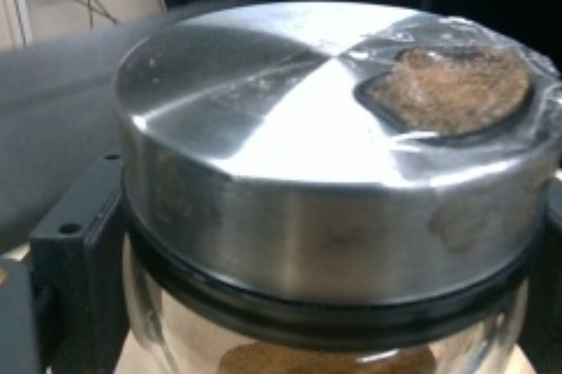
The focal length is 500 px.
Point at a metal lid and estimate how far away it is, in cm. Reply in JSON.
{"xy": [345, 130], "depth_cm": 6.2}
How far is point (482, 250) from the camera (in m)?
0.061
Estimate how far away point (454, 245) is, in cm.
5.8
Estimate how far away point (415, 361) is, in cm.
6.4
